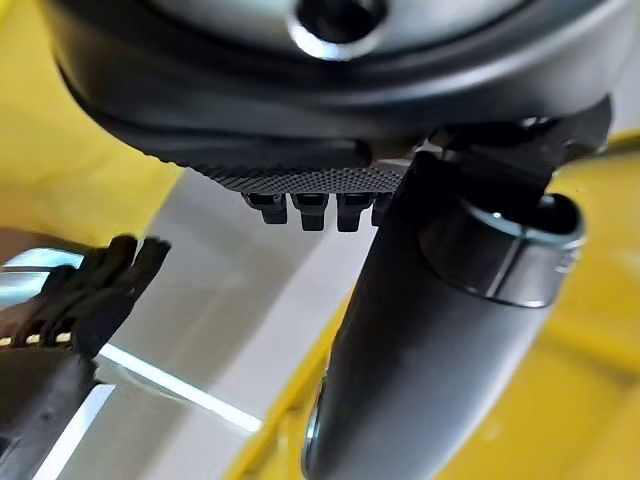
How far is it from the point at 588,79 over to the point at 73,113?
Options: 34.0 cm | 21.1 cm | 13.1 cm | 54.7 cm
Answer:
34.0 cm
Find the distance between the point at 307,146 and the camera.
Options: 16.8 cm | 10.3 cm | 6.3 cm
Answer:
6.3 cm
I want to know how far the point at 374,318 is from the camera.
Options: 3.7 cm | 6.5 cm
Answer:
6.5 cm
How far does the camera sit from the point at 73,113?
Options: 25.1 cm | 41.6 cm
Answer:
25.1 cm
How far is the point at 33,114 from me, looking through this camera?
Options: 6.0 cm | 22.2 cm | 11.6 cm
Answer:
22.2 cm
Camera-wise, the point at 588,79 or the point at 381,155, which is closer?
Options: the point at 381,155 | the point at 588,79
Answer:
the point at 588,79
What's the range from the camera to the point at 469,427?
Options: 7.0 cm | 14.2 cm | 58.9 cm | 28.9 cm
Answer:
7.0 cm
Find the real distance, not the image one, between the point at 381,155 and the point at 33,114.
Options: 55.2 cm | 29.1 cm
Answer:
29.1 cm
